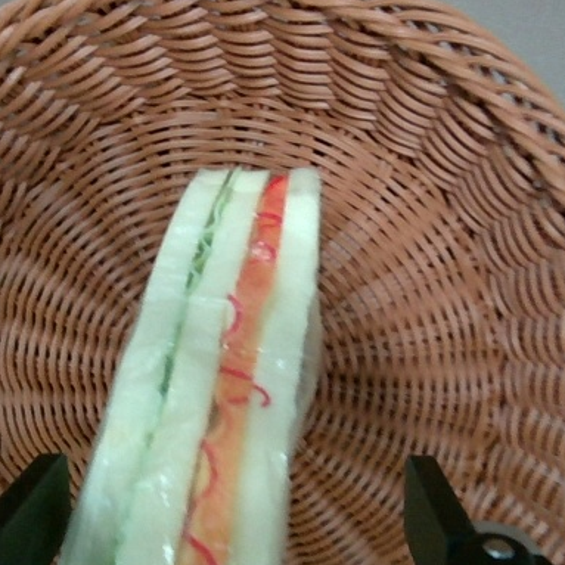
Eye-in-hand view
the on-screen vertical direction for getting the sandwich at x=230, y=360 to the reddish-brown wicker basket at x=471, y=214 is up
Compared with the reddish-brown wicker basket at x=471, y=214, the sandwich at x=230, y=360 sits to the left in the photo.
